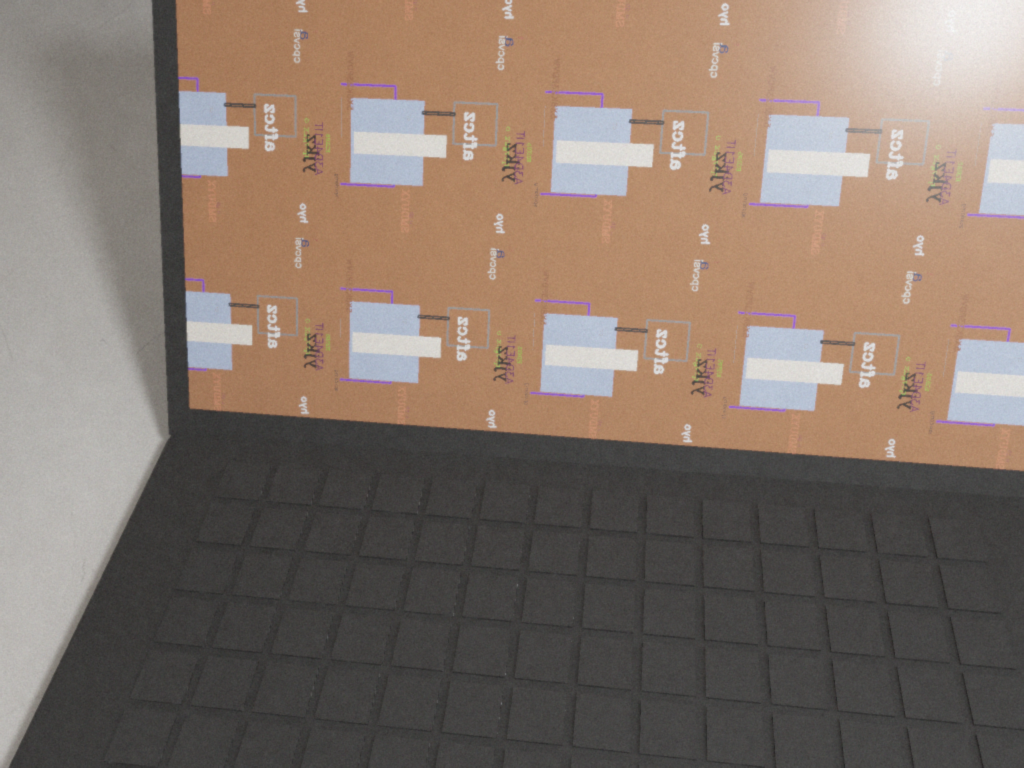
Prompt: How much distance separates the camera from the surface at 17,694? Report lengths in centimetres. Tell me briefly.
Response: Depth: 30cm.

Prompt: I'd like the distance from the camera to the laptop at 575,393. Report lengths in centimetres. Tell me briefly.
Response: 34cm.

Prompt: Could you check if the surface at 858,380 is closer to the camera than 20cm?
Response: No

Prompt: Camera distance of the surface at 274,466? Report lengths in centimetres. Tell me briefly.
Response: 35cm.

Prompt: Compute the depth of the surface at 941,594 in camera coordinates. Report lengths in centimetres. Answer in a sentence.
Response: That's 31cm.

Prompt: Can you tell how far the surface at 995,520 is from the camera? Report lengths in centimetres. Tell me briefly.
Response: About 33cm.

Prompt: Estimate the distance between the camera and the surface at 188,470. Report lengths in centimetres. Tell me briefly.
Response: Maybe 35cm.

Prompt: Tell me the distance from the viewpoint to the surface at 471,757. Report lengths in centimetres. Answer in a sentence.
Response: It's roughly 27cm from the lens.

